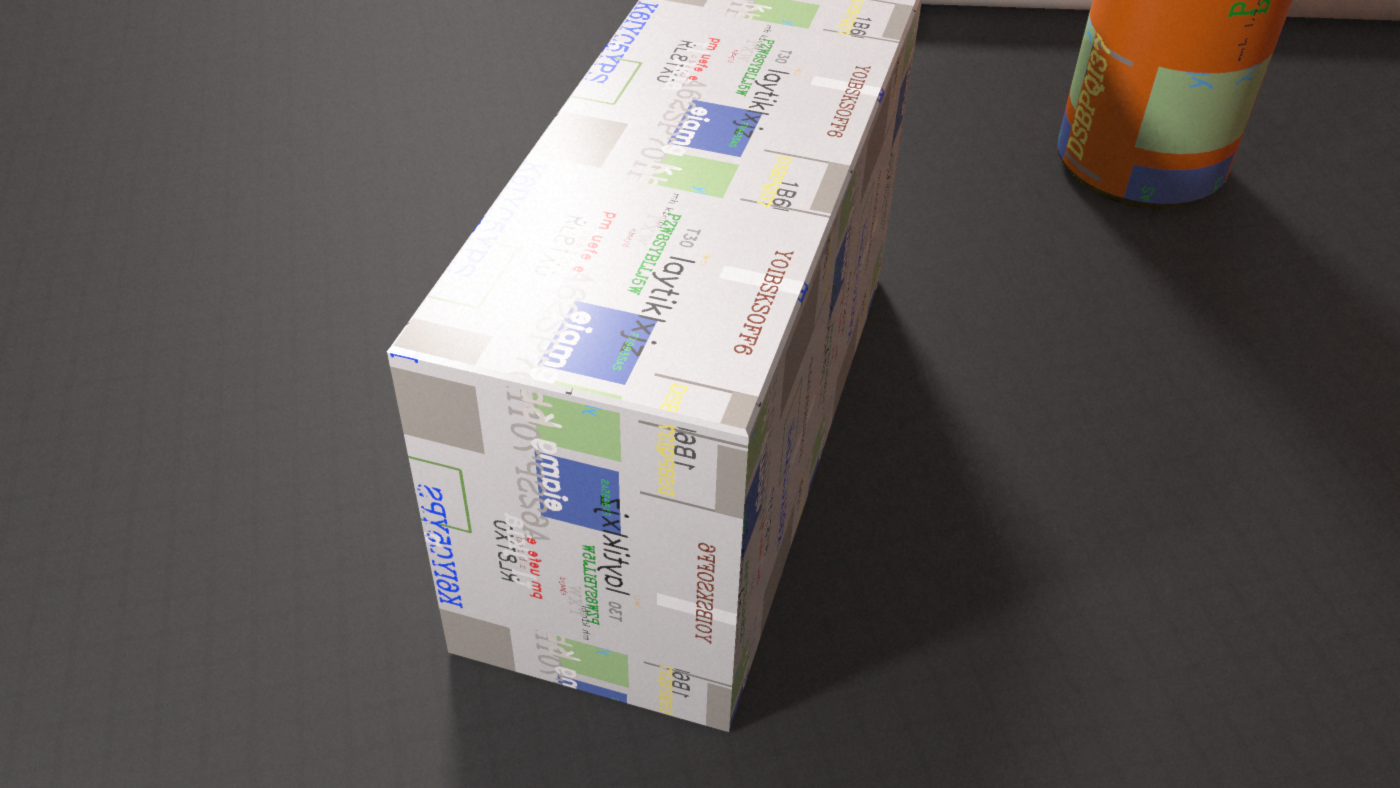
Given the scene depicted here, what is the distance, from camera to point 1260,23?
35.4cm

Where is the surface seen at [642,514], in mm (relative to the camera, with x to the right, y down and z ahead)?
(-10, 21, 226)

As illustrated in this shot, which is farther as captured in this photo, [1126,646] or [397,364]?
[1126,646]

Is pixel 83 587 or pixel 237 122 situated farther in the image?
pixel 237 122

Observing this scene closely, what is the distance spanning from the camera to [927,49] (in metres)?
0.466

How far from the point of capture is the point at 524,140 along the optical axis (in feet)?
1.377

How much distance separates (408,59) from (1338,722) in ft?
1.153

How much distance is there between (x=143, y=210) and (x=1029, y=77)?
295 mm

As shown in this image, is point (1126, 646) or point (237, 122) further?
point (237, 122)

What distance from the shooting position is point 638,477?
0.720 ft

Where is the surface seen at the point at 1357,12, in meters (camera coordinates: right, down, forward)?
(0.241, -0.140, 0.475)

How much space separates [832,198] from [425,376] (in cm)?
8.5

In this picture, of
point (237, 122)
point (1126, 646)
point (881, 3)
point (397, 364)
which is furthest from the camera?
point (237, 122)

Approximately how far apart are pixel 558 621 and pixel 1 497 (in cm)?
14.8

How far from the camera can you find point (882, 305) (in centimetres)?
36.5

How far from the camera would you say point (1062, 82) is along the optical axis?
1.482 ft

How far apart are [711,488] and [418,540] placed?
0.110m

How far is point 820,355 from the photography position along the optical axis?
274 millimetres

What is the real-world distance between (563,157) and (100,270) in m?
0.182

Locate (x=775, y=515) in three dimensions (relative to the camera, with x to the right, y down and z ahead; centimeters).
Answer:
(1.5, 2.4, 26.0)

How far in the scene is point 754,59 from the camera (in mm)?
285

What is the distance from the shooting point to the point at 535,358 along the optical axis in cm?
21.5

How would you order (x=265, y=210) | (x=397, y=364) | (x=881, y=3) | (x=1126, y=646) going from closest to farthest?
(x=397, y=364) < (x=1126, y=646) < (x=881, y=3) < (x=265, y=210)
